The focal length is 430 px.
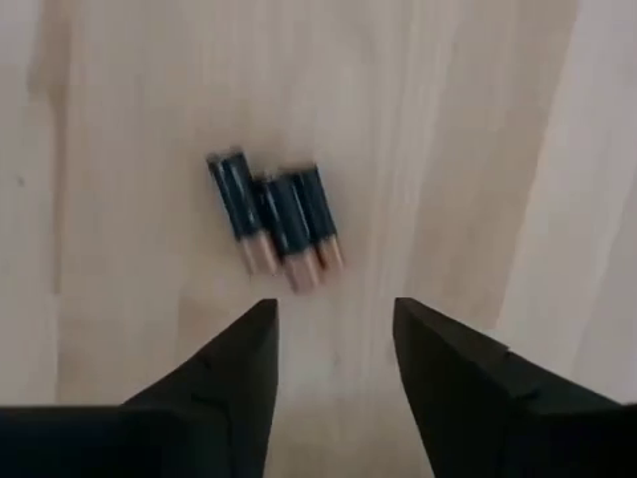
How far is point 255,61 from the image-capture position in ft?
0.518

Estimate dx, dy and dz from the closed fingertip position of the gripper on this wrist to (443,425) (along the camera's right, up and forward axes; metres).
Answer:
(0.018, -0.015, -0.031)

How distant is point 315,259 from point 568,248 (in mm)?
116

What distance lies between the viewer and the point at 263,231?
0.530 ft

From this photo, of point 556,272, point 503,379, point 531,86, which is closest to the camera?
point 503,379

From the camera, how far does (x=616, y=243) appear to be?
20.0cm

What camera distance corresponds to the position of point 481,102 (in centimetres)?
17.5

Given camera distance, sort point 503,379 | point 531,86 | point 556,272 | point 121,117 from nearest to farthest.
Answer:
point 503,379 < point 121,117 < point 531,86 < point 556,272

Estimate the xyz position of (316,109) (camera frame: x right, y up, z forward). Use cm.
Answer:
(-0.1, 5.0, 16.5)

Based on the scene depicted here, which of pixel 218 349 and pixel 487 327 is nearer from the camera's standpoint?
pixel 218 349

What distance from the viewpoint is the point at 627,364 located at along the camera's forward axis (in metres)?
0.216

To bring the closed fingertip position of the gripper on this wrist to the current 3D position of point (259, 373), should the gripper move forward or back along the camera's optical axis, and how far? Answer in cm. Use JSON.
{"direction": "back", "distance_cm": 2.9}

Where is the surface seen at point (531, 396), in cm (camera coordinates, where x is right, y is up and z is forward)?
(3.1, -2.3, 6.3)

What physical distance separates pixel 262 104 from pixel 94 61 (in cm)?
6.1

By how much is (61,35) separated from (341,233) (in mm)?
125

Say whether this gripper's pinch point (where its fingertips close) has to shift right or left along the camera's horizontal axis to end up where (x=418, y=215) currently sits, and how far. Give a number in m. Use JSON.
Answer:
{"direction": "right", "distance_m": 0.037}

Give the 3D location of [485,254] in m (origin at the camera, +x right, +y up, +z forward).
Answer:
(0.072, -0.007, 0.190)

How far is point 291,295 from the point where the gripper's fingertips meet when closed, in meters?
0.072

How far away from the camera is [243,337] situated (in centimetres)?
8.1

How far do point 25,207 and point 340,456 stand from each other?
172 mm

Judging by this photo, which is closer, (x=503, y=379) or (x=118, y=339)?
(x=503, y=379)

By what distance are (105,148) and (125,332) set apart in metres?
0.074

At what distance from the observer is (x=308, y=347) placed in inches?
7.32

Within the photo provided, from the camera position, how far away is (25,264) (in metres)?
0.159

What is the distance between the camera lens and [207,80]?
0.513ft

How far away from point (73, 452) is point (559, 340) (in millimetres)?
220

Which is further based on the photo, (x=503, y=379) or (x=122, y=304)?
(x=122, y=304)
